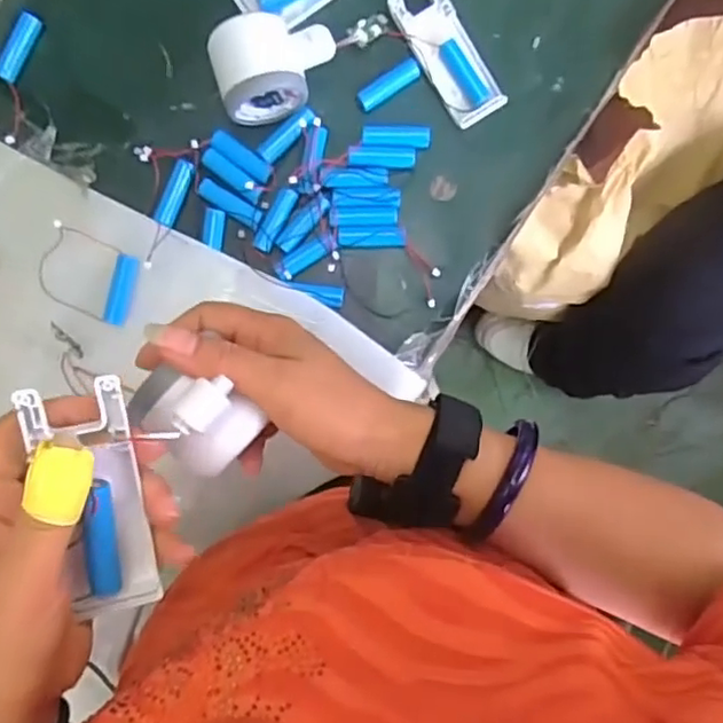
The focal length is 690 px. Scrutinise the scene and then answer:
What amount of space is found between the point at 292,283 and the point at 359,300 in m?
0.052

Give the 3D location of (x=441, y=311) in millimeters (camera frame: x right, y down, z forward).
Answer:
(60, -37, 515)

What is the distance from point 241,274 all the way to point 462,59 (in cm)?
22.4

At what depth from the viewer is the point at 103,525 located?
289 mm

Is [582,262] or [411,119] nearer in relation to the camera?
[411,119]

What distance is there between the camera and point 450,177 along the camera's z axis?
520 mm

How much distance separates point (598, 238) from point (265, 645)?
566 mm

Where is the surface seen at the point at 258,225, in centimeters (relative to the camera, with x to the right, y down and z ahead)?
(-7.5, -9.9, 51.3)

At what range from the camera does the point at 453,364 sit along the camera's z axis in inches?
48.74

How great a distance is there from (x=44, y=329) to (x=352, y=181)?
0.804 ft

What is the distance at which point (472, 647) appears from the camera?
214 millimetres

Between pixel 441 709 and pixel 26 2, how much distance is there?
0.545 m

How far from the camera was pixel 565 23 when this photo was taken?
1.695 ft

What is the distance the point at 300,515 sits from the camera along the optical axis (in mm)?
402

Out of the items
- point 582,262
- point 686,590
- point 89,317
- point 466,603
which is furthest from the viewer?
point 582,262

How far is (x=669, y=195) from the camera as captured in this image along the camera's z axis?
0.785 meters

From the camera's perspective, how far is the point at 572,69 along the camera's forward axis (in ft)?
1.705

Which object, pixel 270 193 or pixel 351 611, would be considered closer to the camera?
pixel 351 611

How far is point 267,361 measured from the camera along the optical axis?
0.312 m

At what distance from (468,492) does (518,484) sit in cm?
2.4

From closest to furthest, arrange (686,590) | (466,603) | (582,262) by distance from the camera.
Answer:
(466,603), (686,590), (582,262)

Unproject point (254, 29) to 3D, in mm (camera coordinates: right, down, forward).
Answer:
(-71, -223, 479)

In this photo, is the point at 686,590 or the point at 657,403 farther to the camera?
the point at 657,403
